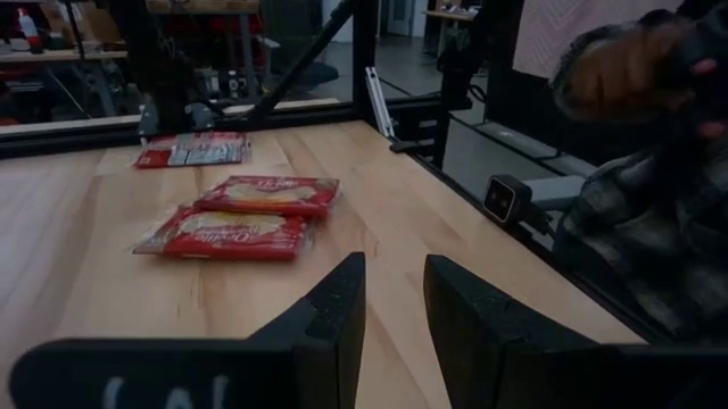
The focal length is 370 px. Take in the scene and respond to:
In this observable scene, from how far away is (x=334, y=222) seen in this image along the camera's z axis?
0.453 metres

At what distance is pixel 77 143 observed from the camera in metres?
0.610

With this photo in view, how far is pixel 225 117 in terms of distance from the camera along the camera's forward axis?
0.710 meters

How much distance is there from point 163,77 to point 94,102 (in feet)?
8.796

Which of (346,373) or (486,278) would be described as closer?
(346,373)

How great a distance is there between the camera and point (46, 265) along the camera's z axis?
36.9cm

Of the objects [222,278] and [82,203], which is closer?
[222,278]

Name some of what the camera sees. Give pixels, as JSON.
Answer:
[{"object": "plaid sleeve", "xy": [648, 194]}]

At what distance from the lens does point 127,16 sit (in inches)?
20.61

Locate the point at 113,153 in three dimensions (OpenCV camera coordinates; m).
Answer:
(-0.421, -0.090, 0.607)

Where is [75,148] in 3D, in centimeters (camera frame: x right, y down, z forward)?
(-48.7, -10.0, 61.0)

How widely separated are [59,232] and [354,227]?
1.110 ft

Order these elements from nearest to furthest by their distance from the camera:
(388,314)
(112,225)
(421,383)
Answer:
(421,383) → (388,314) → (112,225)

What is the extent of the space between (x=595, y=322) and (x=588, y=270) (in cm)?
7.8

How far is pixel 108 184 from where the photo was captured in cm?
51.5

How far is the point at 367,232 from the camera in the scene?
436mm

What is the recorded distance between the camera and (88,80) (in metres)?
2.612

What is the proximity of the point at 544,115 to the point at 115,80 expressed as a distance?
11.087ft
